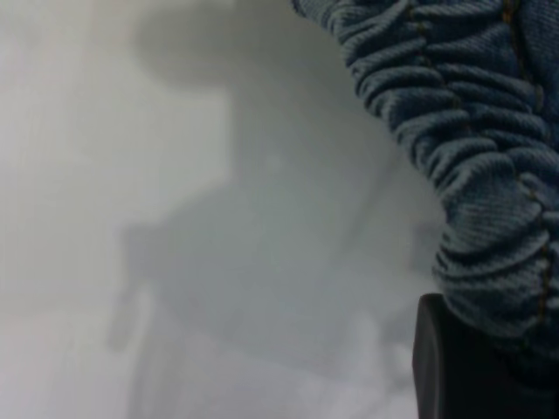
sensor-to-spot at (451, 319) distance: 112 millimeters
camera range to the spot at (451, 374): 92 millimeters
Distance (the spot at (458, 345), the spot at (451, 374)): 12 millimeters
